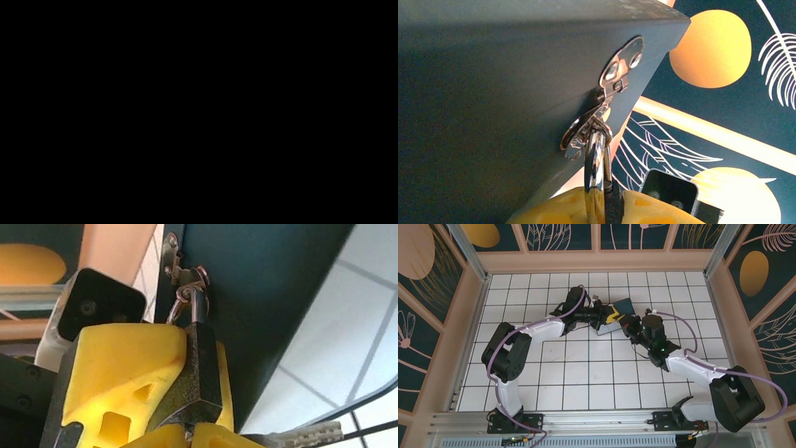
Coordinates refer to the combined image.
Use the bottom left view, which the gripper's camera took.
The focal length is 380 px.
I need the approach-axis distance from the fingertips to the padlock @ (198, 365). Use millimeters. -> 15
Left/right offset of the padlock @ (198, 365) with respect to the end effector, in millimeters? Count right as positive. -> +3
